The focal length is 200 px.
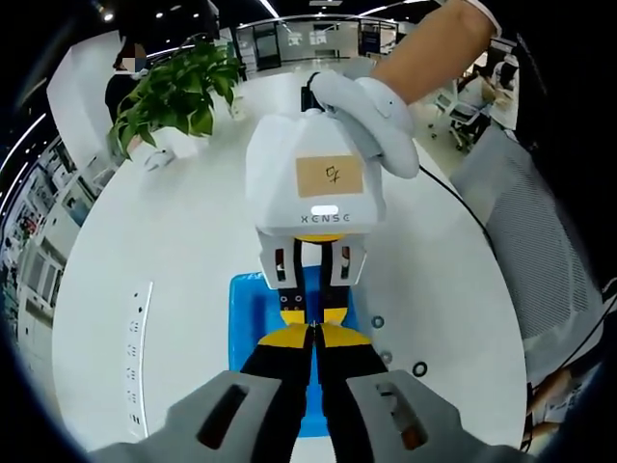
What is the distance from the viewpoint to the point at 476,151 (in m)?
0.276

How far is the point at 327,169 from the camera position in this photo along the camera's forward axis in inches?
2.93

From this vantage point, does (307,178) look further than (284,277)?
No

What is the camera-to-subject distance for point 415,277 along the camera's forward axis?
23.9 centimetres

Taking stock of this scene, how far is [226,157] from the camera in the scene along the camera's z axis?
1.474 feet

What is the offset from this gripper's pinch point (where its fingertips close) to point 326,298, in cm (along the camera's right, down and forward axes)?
(0.8, -0.4, 4.6)

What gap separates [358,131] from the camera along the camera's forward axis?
3.04 inches

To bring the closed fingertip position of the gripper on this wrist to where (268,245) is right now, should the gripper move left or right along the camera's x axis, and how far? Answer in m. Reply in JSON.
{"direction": "left", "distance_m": 0.036}

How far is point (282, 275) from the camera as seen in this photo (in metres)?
0.156

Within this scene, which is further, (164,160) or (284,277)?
(164,160)

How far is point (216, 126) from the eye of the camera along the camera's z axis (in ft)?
1.965

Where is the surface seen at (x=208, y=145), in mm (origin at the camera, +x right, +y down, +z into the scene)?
(-309, -260, 509)

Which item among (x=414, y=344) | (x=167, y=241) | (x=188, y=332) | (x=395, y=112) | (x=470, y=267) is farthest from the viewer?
(x=167, y=241)

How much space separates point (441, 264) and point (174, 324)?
38.6 centimetres

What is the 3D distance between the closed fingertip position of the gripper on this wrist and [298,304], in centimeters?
4.9

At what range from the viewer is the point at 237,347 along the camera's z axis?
0.164 metres

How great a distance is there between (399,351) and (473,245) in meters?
0.210

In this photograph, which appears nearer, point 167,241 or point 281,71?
point 167,241

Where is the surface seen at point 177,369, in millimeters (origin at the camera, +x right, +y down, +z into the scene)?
(-177, 180, 177)

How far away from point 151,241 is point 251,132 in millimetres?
397

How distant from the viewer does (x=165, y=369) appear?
17.4cm

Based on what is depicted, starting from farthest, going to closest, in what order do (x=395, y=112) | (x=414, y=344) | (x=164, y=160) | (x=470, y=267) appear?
1. (x=164, y=160)
2. (x=470, y=267)
3. (x=414, y=344)
4. (x=395, y=112)

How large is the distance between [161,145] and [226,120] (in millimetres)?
279

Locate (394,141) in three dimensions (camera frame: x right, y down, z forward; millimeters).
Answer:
(33, -37, 72)

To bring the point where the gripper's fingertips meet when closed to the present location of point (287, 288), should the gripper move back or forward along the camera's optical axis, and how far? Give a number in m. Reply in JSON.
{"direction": "forward", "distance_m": 0.043}

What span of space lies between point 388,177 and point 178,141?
55.0cm

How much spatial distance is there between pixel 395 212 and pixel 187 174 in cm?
47.9
